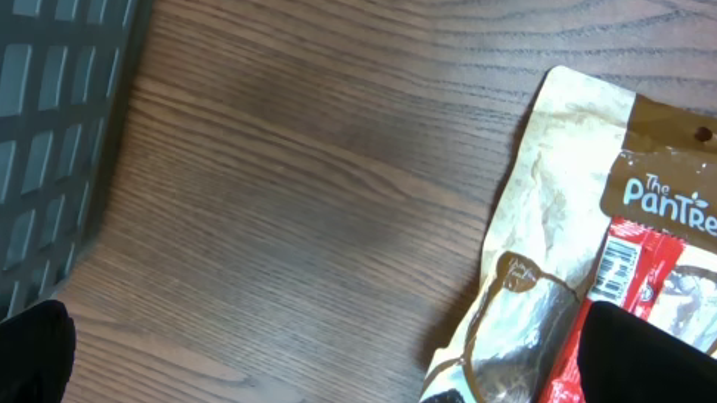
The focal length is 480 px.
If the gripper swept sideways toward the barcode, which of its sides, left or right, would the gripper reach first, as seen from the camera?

left

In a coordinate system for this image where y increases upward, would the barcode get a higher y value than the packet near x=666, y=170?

no

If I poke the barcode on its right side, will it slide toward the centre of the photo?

yes

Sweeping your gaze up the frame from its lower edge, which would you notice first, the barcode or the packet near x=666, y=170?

the barcode

